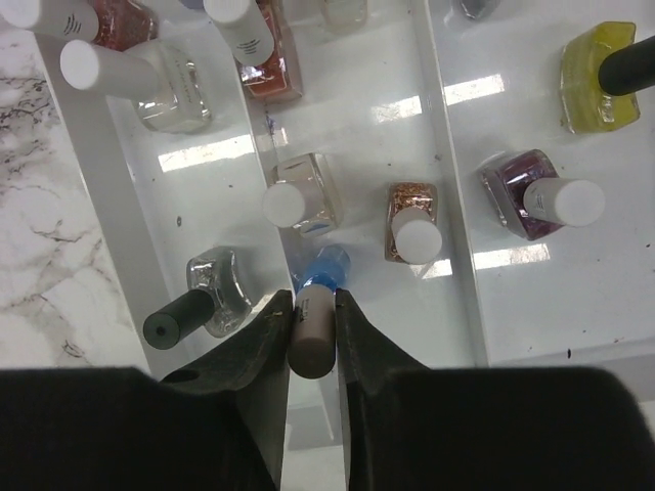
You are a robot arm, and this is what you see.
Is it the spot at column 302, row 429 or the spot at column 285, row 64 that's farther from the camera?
That would be the spot at column 302, row 429.
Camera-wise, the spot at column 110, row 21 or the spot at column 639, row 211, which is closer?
Pretty sure it's the spot at column 110, row 21.
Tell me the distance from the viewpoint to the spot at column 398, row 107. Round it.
Roughly 19 cm.
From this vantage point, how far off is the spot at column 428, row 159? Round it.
The camera is 19 cm from the spot at column 428, row 159.
